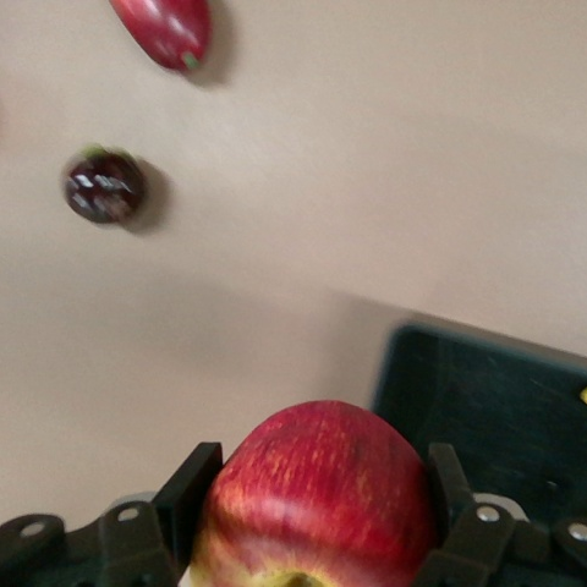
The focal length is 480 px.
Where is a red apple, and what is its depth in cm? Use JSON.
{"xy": [313, 509], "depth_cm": 11.7}
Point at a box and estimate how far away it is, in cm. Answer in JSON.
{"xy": [484, 391], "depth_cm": 38.4}
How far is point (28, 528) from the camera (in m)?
0.102
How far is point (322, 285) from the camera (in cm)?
39.3
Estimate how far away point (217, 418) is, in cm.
42.2
